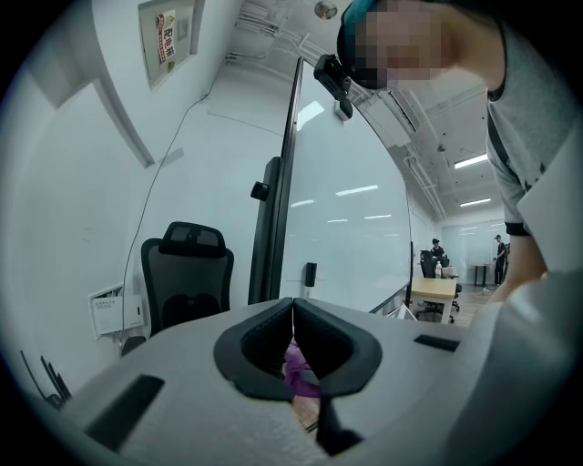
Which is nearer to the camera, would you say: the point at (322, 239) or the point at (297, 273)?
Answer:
The point at (297, 273)
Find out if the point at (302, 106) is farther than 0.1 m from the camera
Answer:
Yes
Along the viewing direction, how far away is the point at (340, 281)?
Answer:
About 0.279 m
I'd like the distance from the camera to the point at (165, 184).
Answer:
About 0.714 m
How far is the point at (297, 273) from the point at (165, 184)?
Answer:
About 1.048 m
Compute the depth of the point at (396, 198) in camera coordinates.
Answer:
About 0.675 m
